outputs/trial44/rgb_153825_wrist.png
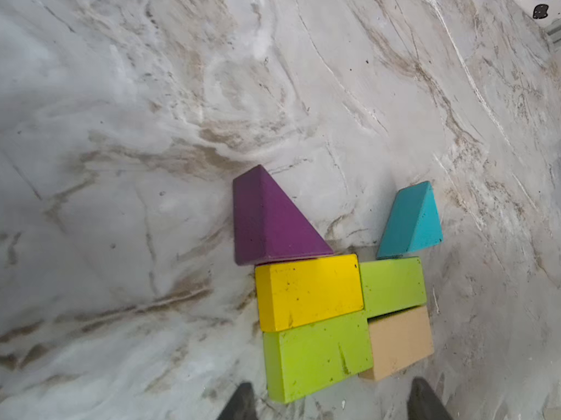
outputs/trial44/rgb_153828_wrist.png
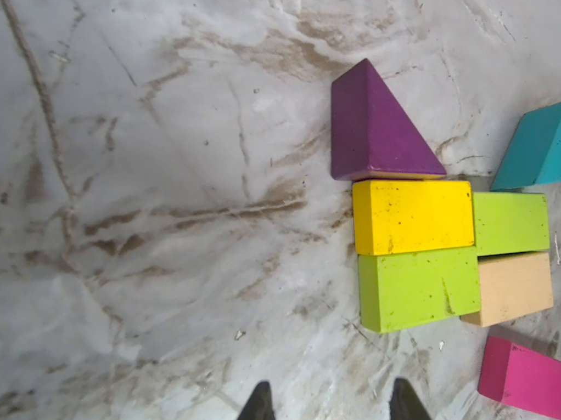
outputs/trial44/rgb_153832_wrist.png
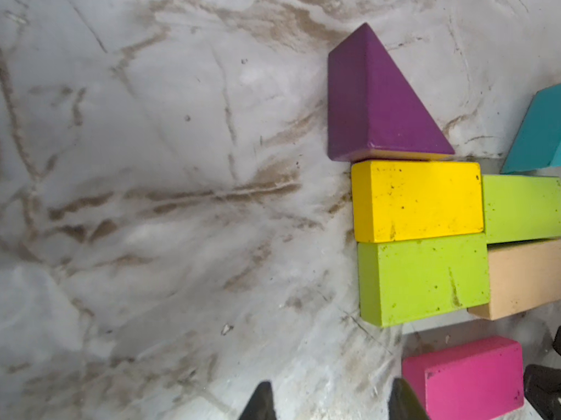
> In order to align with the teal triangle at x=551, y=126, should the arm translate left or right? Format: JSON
{"estimate": "right"}
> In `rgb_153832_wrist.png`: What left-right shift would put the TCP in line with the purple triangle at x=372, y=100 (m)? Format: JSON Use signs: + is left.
{"left_m": -0.014}
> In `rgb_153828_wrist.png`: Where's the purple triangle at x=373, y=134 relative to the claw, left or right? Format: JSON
{"estimate": "right"}
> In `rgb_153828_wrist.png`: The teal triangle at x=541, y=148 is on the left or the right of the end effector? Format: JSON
{"estimate": "right"}
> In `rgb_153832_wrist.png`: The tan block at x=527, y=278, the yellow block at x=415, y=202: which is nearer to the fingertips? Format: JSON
{"estimate": "yellow block"}
